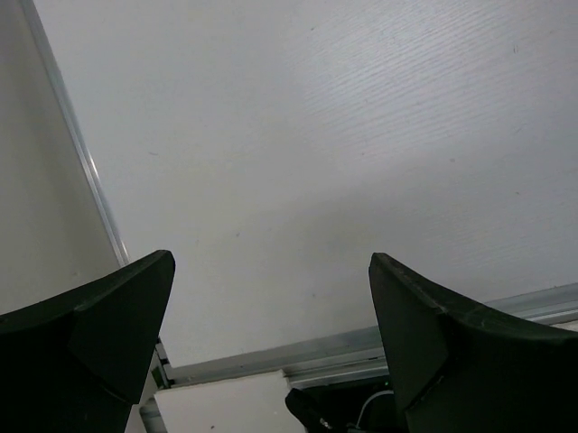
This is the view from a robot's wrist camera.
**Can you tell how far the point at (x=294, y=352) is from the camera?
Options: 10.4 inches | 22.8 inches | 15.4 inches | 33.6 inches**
15.4 inches

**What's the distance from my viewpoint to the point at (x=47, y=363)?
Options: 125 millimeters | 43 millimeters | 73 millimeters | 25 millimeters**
73 millimeters

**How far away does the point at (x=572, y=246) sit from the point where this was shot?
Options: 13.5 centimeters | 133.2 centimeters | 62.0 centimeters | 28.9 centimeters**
28.9 centimeters

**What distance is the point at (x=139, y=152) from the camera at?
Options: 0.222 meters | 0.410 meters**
0.410 meters

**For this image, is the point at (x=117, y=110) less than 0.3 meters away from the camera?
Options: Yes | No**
No

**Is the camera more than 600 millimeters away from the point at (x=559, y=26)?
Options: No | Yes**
No

